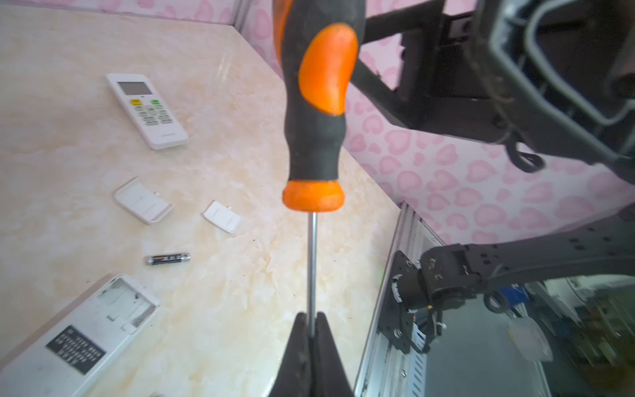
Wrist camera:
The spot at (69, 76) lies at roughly 31.0 centimeters from the camera.
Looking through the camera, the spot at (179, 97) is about 39.9 centimeters away.
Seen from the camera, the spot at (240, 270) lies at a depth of 30.8 centimeters.
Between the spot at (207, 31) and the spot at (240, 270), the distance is 57.0 centimeters.
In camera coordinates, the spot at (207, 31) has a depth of 55.9 centimeters.
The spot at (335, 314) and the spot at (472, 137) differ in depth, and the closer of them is the spot at (472, 137).
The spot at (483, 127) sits 11.8 centimeters from the camera.
